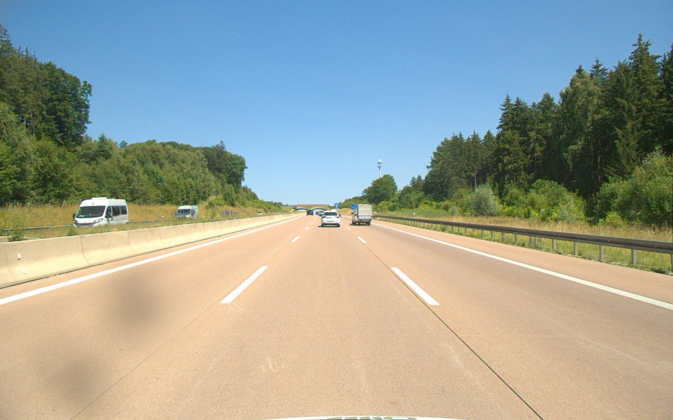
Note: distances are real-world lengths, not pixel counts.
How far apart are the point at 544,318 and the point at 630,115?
269ft

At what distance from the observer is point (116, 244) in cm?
1718

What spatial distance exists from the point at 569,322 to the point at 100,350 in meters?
5.98

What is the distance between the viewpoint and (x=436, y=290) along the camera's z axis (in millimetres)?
10852

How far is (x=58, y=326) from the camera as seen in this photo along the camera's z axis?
731 cm

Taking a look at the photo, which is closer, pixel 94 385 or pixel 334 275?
pixel 94 385

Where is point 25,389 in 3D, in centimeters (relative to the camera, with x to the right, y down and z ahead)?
(-271, 149, 485)

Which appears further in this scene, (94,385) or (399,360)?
(399,360)

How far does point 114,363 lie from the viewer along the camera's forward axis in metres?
5.64

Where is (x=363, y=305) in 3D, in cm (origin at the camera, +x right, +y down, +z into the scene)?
(35, 151, 910)

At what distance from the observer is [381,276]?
1317 centimetres

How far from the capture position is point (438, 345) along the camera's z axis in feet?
21.1

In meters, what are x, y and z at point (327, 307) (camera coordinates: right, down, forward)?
(-0.23, 1.52, 8.93)

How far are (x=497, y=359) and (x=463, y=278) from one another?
268 inches

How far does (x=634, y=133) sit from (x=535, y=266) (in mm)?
72613

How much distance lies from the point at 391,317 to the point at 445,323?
847 millimetres

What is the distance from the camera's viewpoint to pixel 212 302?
369 inches

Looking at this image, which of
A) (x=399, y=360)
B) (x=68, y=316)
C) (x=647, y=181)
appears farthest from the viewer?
(x=647, y=181)

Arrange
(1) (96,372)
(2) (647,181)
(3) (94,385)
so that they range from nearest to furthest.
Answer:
(3) (94,385) < (1) (96,372) < (2) (647,181)

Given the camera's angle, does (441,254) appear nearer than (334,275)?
No

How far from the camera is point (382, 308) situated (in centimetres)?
887

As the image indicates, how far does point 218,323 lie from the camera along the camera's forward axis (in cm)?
754

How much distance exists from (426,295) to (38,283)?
7.88 metres
